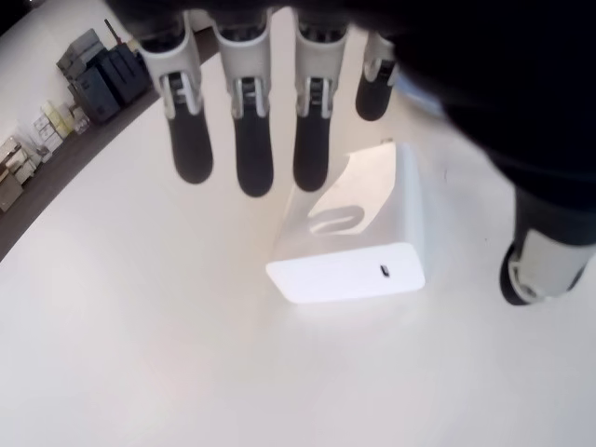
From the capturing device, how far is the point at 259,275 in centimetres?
20.2

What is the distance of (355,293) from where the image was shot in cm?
16.8

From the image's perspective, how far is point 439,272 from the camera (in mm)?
158

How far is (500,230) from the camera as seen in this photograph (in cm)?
15.9

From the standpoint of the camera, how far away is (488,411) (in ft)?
0.362

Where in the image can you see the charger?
[358,237]

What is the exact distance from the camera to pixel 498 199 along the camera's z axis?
0.171 meters

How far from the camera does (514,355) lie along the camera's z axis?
4.71 inches

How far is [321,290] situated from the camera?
6.71 inches
